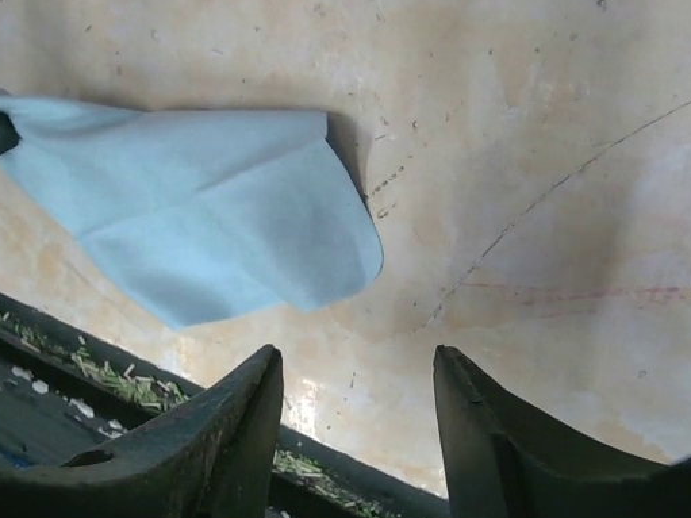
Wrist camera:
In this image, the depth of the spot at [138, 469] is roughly 7 cm.
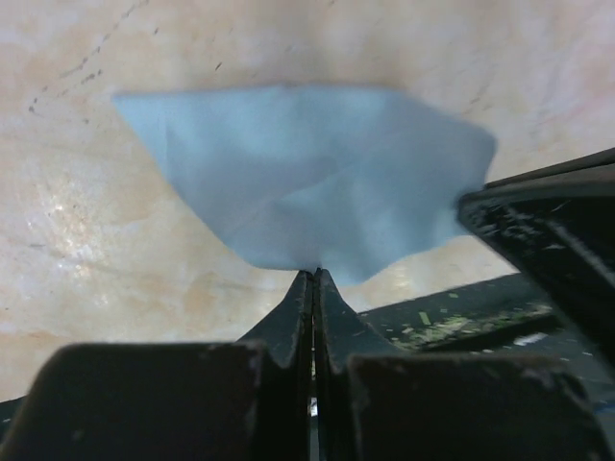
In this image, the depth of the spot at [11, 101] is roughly 15 cm.
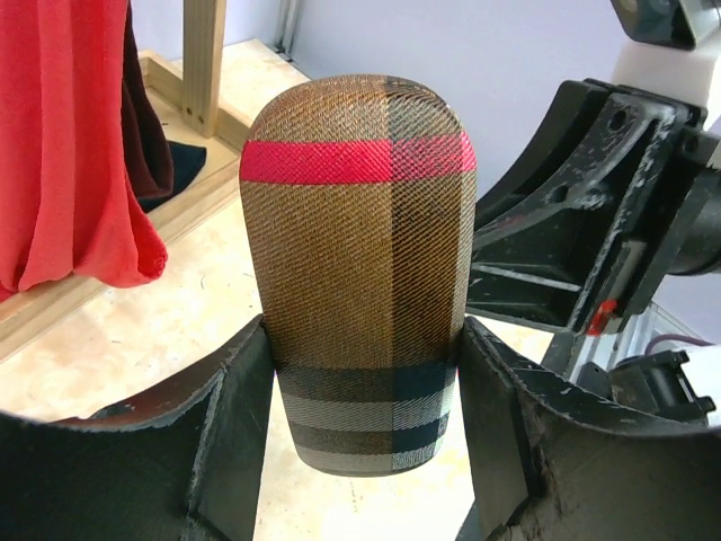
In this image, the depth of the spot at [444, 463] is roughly 45 cm.
